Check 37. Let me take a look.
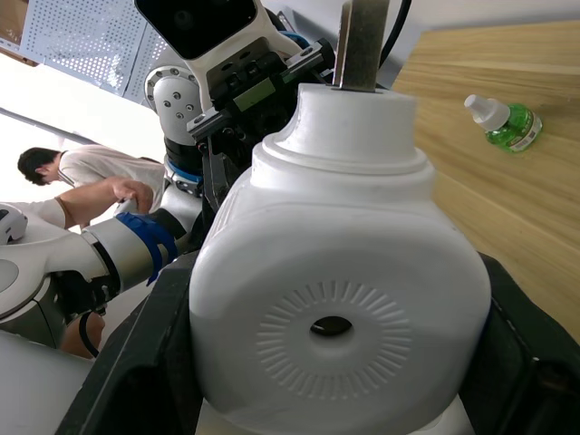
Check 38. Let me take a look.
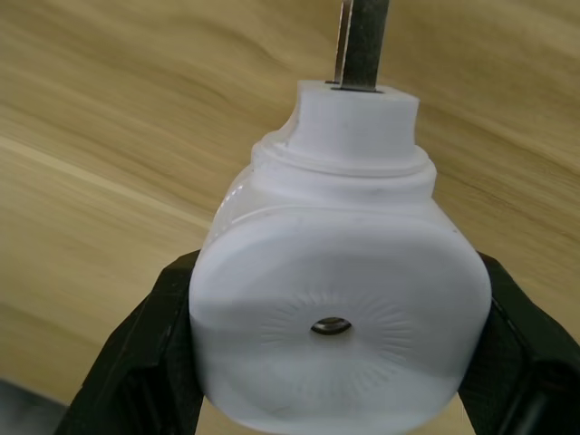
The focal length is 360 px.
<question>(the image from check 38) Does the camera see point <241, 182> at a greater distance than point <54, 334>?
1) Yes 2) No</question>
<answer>2</answer>
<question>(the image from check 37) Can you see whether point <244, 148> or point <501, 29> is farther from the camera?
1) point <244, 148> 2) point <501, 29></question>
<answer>2</answer>
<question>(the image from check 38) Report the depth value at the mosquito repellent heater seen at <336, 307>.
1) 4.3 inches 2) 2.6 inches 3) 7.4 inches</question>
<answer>2</answer>
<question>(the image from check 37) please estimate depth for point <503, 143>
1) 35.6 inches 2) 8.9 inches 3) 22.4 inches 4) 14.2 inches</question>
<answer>4</answer>
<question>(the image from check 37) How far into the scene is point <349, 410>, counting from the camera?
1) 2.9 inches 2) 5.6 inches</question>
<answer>1</answer>
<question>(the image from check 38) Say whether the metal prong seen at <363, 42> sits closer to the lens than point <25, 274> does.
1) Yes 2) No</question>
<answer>1</answer>
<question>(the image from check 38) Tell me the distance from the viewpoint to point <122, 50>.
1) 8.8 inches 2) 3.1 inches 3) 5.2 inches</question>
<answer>3</answer>
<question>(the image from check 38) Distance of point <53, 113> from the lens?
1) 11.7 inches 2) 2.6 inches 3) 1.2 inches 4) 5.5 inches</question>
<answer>4</answer>
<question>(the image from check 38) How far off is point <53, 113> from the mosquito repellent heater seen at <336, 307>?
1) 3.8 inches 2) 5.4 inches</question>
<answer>2</answer>
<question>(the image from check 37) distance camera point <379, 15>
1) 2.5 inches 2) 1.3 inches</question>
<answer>1</answer>
